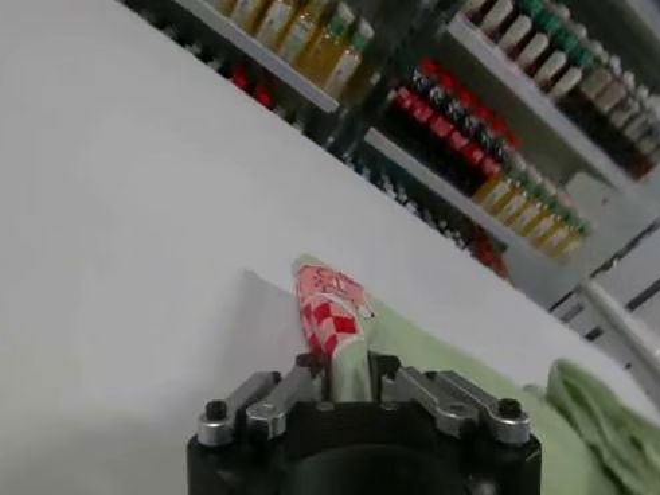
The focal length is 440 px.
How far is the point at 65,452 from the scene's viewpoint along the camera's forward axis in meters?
0.15

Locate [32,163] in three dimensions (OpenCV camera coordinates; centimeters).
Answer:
(-15.9, -4.5, 23.3)

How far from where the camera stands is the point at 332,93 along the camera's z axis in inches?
49.00

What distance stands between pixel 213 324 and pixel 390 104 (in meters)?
1.17

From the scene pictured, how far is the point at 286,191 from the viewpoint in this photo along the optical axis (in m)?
0.41

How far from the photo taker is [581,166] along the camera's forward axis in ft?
5.75

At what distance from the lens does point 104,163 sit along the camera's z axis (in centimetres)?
27.2

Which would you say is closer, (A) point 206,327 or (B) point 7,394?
(B) point 7,394

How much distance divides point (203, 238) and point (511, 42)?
1.26 meters

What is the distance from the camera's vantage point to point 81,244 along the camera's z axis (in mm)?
216

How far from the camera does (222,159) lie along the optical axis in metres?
0.38

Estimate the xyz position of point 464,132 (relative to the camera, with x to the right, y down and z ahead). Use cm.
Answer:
(40.2, -34.3, 134.0)

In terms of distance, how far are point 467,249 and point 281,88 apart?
32.64 inches

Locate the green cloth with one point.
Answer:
(347, 370)

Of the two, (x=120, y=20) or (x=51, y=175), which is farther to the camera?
(x=120, y=20)

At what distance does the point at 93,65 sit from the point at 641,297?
9.451 feet

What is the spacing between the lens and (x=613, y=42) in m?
1.51

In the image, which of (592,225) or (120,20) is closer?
(120,20)
